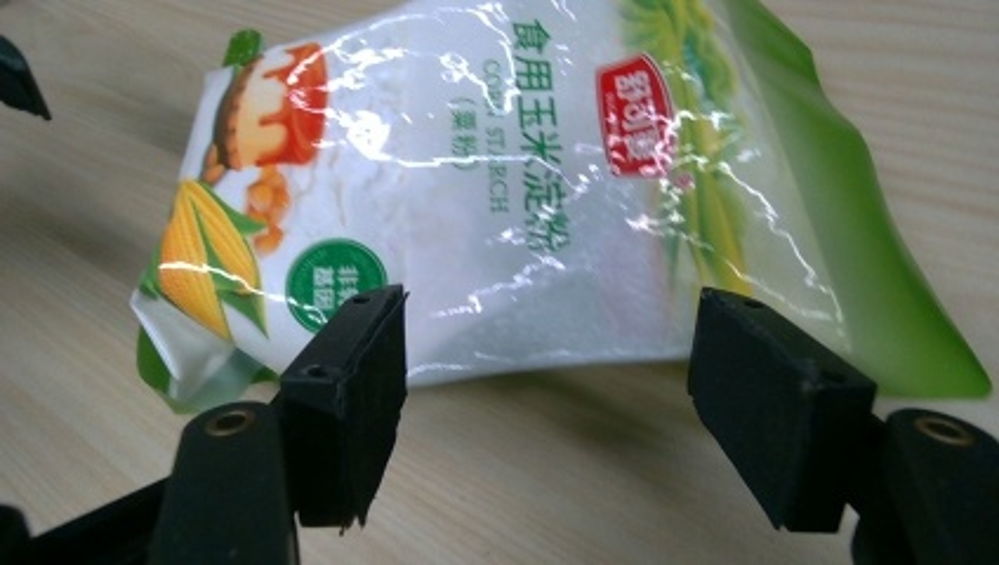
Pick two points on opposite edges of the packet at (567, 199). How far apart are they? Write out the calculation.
Physical span ≈ 18.7 cm
Opposite edges: (176, 207), (878, 194)
Span in pixels = sqrt((878 - 176)^2 + (207 - 194)^2) = 702 px
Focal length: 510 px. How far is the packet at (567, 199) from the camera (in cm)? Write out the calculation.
Distance from the camera = focal length * physical span / span in pixels = 510 * 18.7 / 702 = 13.6 cm
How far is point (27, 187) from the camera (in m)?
0.24
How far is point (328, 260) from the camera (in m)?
0.13
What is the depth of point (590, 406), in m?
0.14
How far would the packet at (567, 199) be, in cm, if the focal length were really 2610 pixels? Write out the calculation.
Distance from the camera = focal length * physical span / span in pixels = 2610 * 18.7 / 702 = 69.5 cm
